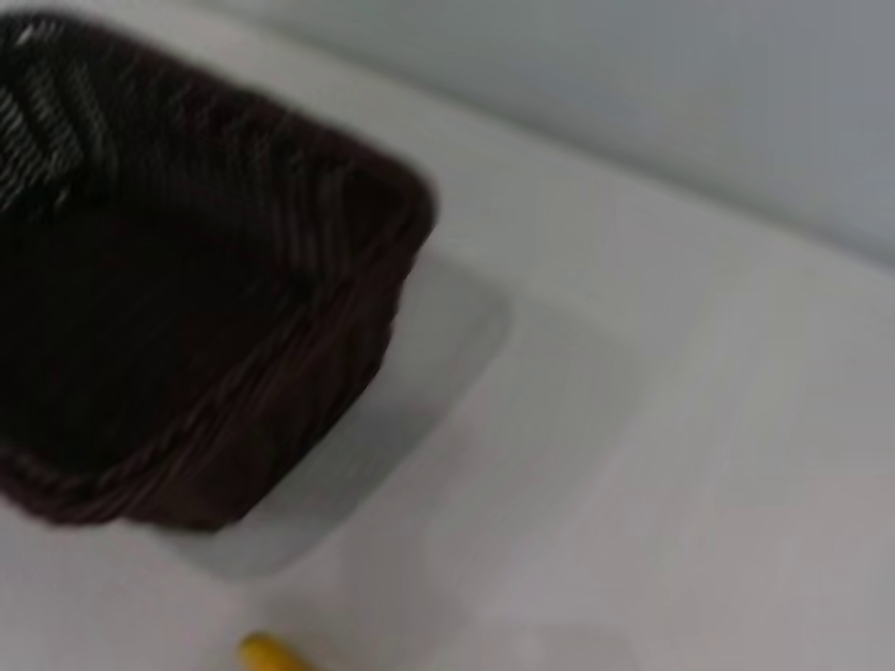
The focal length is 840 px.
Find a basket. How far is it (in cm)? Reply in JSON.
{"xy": [182, 278], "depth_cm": 44.1}
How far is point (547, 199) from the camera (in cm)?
49.2
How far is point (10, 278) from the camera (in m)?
0.445
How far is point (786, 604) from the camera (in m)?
0.340
